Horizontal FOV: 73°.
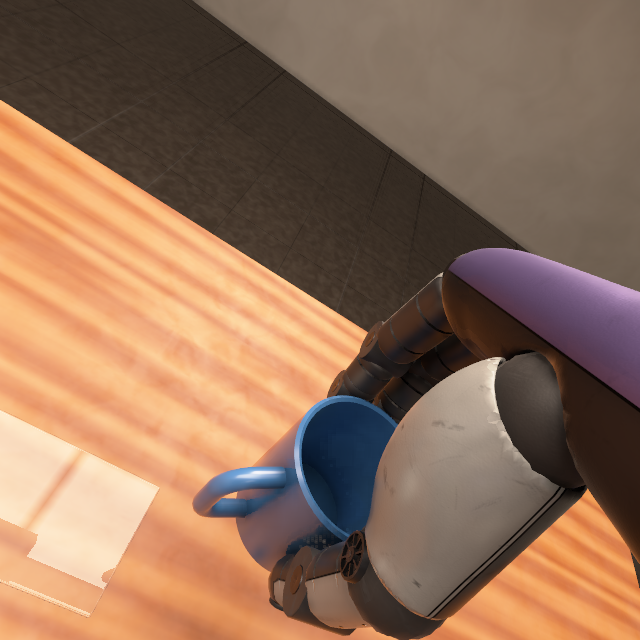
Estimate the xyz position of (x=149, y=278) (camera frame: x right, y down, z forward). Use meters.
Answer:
(-0.196, -0.048, 0.491)

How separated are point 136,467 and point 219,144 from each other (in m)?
2.183

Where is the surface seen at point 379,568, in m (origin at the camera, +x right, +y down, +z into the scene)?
(0.020, 0.082, 0.141)

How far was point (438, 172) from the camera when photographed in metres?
3.405

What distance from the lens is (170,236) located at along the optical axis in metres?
0.541

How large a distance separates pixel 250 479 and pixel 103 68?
253.4 cm

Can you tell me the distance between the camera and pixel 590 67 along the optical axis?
8.923 ft

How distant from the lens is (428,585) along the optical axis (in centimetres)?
13.1

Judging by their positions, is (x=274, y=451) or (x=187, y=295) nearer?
(x=274, y=451)

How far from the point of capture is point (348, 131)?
3.152 m

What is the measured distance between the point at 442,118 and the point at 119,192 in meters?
3.131

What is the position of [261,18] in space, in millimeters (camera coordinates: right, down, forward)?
(-410, -2114, 2996)

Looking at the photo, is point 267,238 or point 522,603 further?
point 267,238

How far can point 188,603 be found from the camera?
342 millimetres

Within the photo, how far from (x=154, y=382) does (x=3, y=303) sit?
0.501ft

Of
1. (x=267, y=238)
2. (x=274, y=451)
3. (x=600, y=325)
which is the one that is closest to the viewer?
(x=600, y=325)

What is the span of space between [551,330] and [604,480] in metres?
0.043

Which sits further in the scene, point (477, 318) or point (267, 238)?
point (267, 238)

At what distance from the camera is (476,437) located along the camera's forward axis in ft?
0.390

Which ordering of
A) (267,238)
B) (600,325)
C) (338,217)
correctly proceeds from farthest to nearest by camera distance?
1. (338,217)
2. (267,238)
3. (600,325)

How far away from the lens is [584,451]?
0.323 feet

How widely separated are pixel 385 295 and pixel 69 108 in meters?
1.682

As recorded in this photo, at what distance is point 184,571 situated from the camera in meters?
0.352
